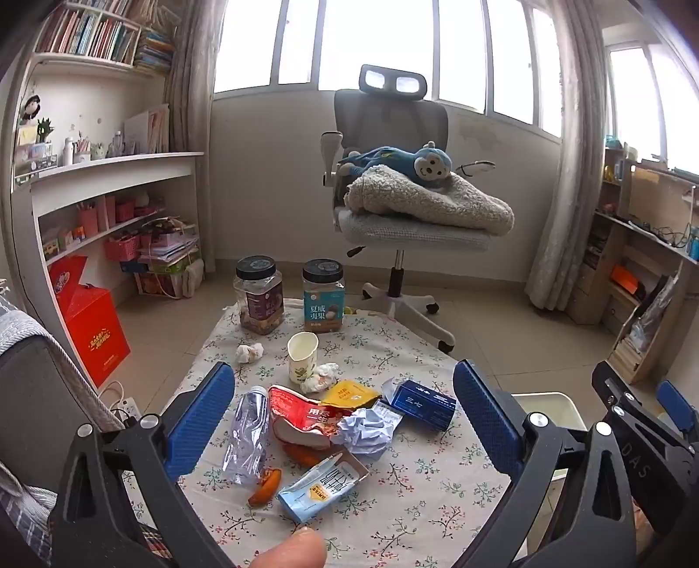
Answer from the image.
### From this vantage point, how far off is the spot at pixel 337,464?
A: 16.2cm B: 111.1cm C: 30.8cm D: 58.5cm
C

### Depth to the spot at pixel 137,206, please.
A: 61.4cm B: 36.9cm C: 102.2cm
C

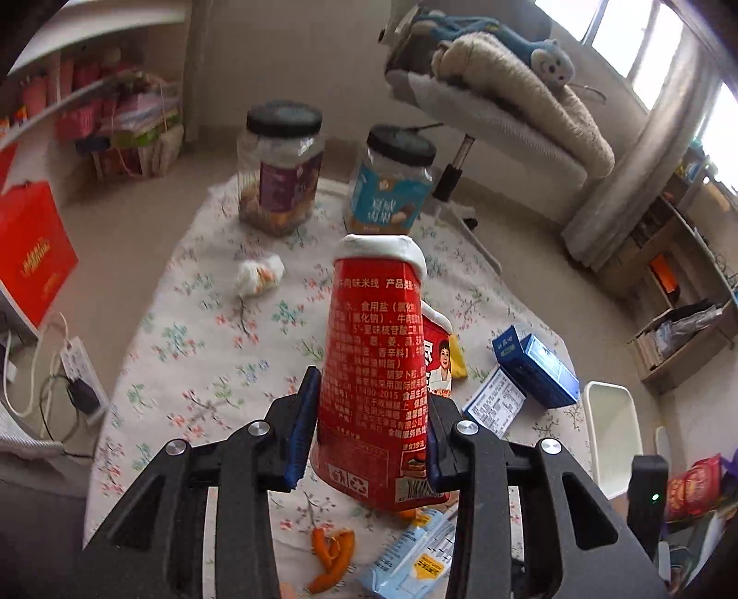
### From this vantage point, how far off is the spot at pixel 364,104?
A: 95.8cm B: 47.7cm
A

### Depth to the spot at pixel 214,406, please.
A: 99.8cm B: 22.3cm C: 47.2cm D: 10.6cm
B

